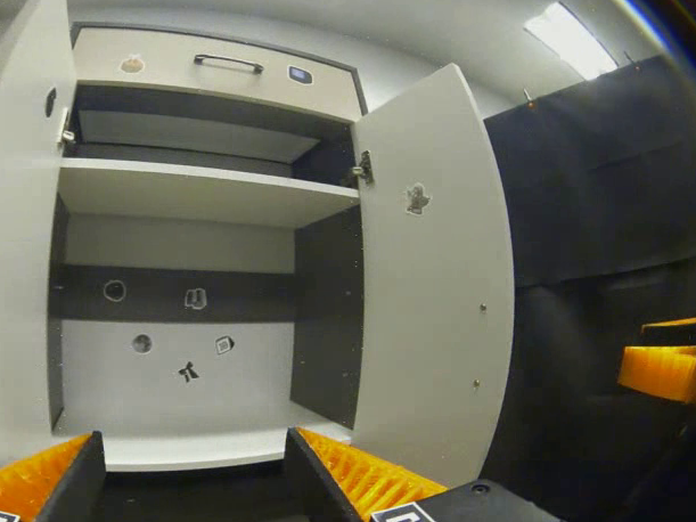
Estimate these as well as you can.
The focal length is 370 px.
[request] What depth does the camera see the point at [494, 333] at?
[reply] Its depth is about 14.2 inches.
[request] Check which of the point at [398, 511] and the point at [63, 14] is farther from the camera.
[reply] The point at [63, 14], I'd say.
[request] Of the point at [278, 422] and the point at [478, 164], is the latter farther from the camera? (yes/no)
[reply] no
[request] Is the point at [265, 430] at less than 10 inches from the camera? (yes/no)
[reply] no
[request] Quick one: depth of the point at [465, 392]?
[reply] Roughly 14.8 inches from the viewpoint.
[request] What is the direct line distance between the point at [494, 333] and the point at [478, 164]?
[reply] Roughly 8.1 inches in a straight line.
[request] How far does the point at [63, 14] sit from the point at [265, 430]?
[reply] approx 27.8 inches
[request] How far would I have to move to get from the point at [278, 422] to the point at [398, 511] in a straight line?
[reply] It's about 22.4 inches.
